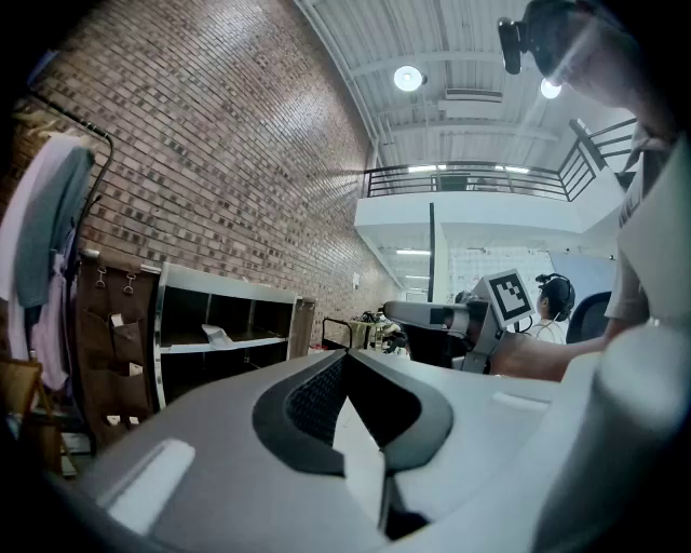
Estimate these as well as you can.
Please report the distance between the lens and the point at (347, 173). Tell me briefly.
Maybe 2.58m.

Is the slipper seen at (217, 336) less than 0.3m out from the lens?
no

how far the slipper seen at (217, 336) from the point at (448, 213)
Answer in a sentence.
The distance is about 3.08m.

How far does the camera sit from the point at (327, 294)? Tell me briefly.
2.35m or so.

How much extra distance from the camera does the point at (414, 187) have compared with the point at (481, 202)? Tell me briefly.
Approximately 1.08m.

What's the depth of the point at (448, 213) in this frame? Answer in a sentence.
The point at (448, 213) sits about 2.29m away.

